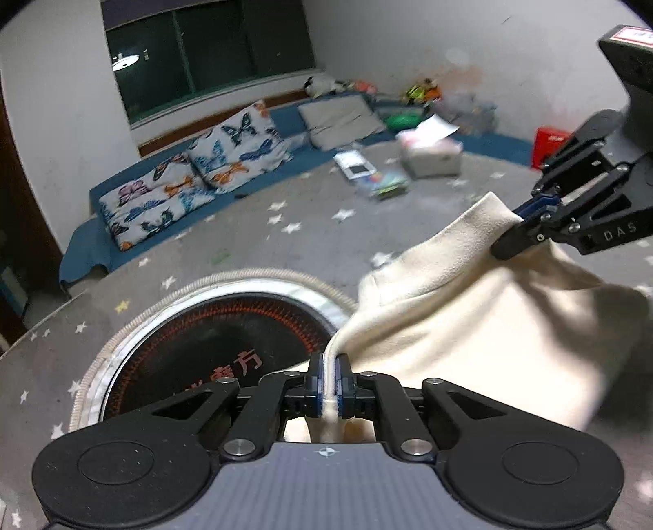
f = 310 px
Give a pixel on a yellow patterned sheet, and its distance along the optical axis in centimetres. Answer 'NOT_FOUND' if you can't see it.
NOT_FOUND
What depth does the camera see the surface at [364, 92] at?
about 227.0 cm
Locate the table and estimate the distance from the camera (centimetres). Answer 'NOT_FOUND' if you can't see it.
[253, 236], 39.7 cm
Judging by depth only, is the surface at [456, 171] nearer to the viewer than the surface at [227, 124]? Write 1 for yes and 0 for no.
1
